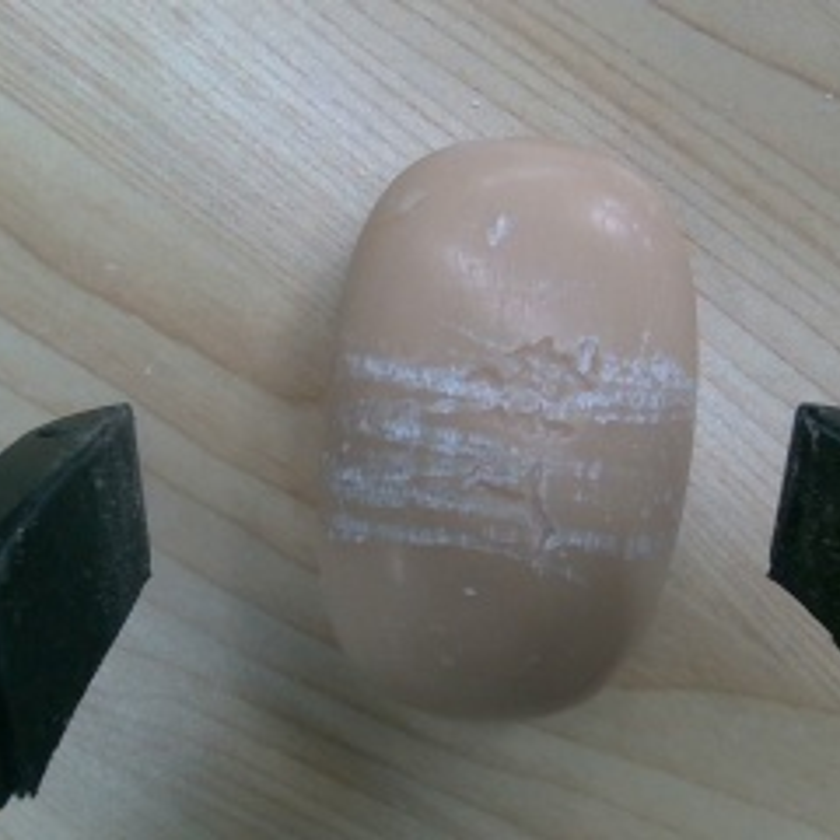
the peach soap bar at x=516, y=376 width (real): 0.05m.
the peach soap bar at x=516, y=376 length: 0.09m.
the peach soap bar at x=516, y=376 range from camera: 0.11m.
